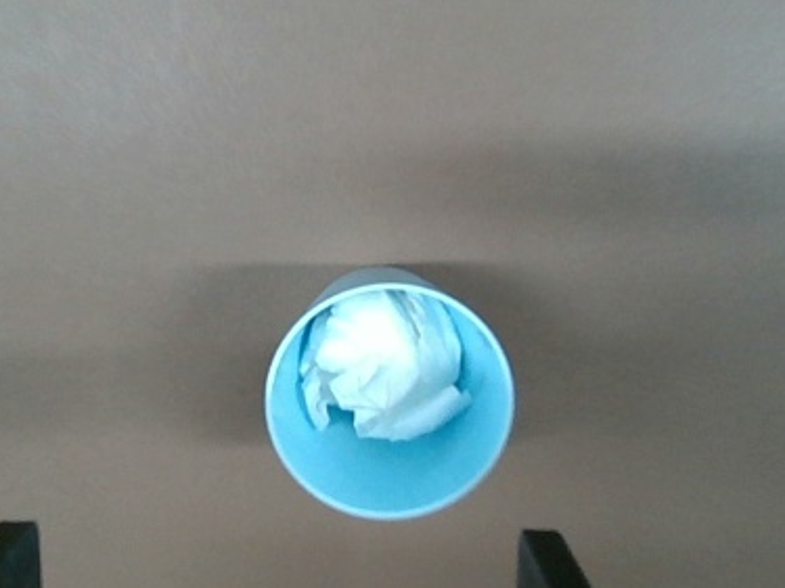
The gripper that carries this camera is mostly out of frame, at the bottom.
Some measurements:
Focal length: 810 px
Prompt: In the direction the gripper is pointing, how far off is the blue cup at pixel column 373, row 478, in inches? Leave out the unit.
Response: 4.4

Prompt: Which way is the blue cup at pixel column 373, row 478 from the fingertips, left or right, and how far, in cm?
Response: right 2.5

